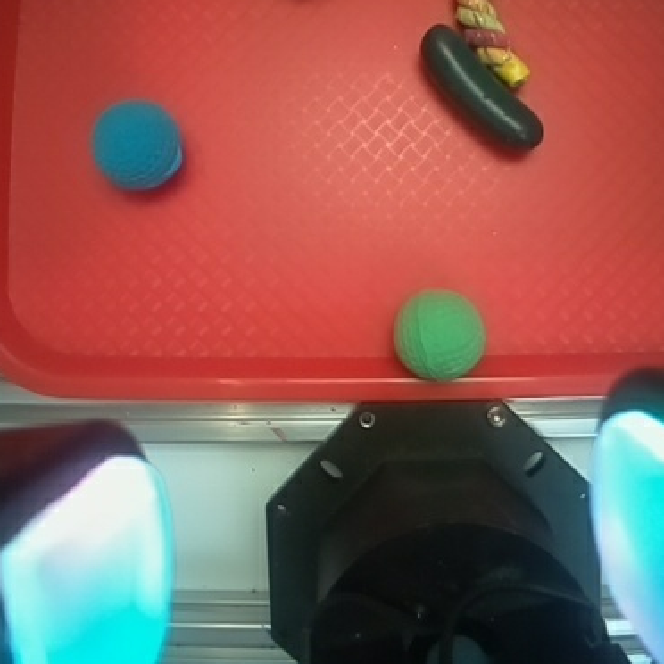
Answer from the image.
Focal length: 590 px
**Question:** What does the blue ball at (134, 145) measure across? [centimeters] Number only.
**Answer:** 3.8

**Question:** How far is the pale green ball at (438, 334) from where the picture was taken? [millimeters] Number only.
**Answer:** 246

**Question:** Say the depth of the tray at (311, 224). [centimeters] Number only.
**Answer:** 28.0

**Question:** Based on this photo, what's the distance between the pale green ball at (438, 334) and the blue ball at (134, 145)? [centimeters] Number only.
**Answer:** 15.3

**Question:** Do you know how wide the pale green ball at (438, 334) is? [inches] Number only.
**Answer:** 1.5

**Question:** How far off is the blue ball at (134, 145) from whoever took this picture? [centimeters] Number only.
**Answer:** 25.0

